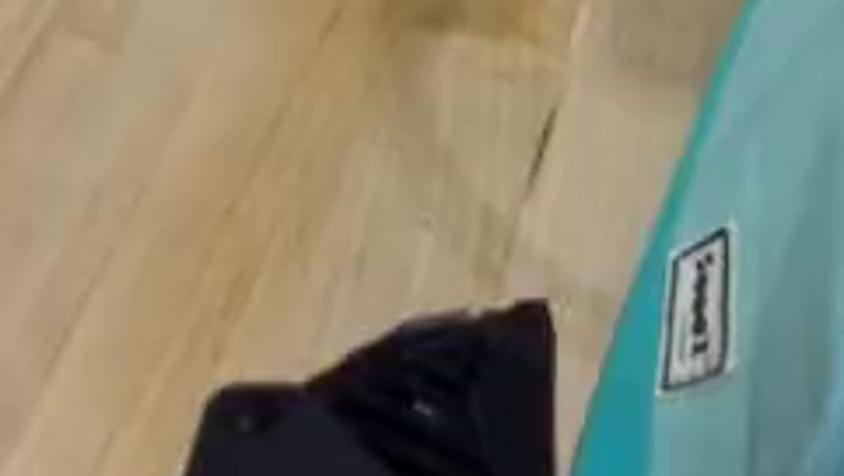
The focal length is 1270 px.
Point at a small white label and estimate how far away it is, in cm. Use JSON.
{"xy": [698, 285], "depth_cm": 24.5}
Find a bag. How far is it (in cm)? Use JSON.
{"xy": [800, 407], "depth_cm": 20.5}
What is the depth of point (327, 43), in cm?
34.4
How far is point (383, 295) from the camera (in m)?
0.299
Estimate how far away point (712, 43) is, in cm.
35.5
